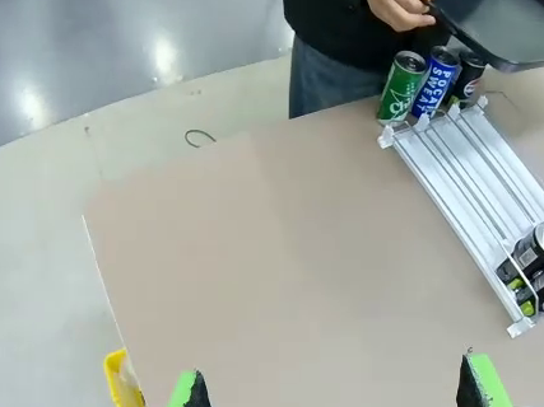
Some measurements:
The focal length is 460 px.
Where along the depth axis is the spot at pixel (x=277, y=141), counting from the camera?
It's about 737 mm away.

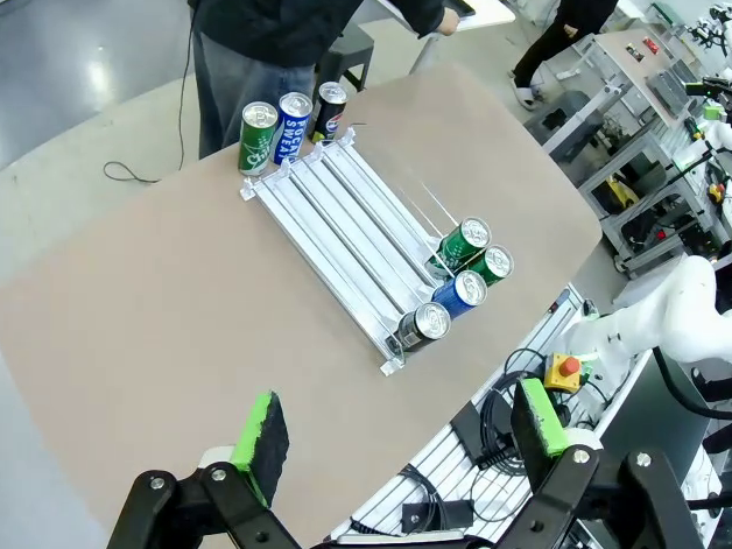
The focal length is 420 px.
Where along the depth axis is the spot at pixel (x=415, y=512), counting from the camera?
It's about 700 mm away.

